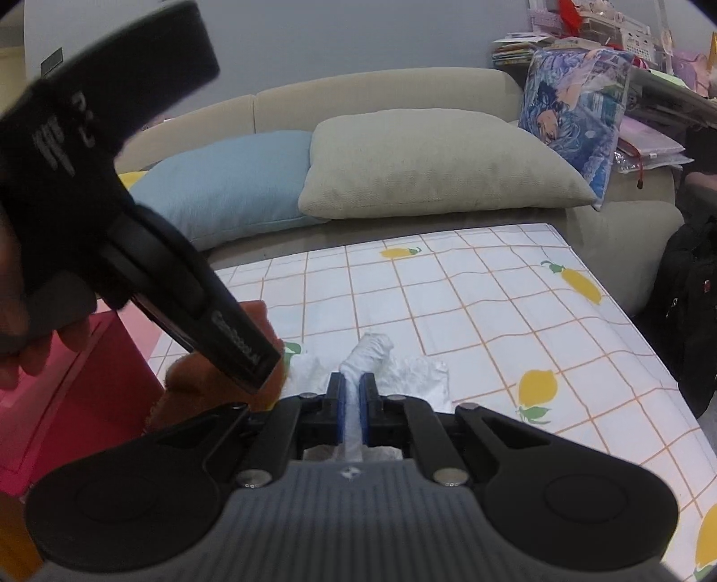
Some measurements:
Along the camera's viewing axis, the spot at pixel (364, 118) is 60.1 centimeters out.
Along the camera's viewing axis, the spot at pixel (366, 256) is 39.4 centimeters out.
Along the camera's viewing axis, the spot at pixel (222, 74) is 100.9 centimeters out.
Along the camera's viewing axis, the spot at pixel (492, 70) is 95.0 centimeters out.
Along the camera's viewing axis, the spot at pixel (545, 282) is 30.5 centimeters out.
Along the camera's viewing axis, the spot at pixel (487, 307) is 28.9 centimeters out.
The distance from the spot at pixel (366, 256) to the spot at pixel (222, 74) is 115.5 centimeters.
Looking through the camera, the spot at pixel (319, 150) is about 49.5 centimeters away.
